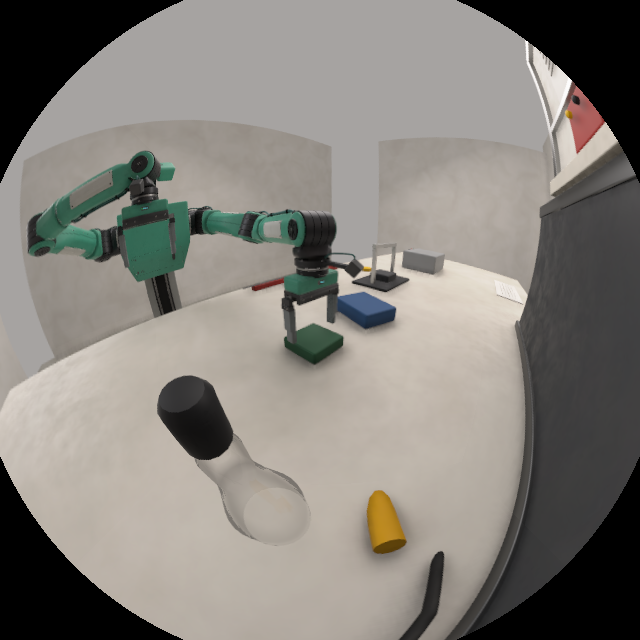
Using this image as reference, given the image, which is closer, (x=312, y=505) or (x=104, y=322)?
(x=312, y=505)

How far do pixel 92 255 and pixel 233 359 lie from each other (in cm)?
71.6

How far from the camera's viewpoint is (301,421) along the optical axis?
11.78 inches

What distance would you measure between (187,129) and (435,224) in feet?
14.049

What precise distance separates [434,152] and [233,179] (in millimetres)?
3364

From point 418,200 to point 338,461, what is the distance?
3.791 m

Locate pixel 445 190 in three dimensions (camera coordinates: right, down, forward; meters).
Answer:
(1.997, -2.061, 2.468)

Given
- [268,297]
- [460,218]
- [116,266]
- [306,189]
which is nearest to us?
[268,297]

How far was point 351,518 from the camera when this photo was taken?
6.35 inches

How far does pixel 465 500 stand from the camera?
150 millimetres

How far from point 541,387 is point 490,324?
40.7 cm

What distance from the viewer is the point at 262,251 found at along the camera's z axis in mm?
3703

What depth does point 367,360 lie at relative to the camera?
0.438 metres

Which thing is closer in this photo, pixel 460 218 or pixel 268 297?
pixel 268 297

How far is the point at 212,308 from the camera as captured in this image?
0.698 metres

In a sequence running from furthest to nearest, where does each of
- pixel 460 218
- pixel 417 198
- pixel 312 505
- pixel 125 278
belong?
pixel 417 198, pixel 460 218, pixel 125 278, pixel 312 505

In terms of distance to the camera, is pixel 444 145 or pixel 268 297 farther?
pixel 444 145

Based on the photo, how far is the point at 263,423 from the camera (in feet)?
0.958

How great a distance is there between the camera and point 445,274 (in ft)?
3.963

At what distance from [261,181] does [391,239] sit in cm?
261.3

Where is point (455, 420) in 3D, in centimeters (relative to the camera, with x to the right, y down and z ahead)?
(22.9, 17.0, 27.4)

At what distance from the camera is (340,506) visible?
0.580ft

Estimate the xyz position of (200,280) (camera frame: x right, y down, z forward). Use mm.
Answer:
(-1954, -646, 3004)
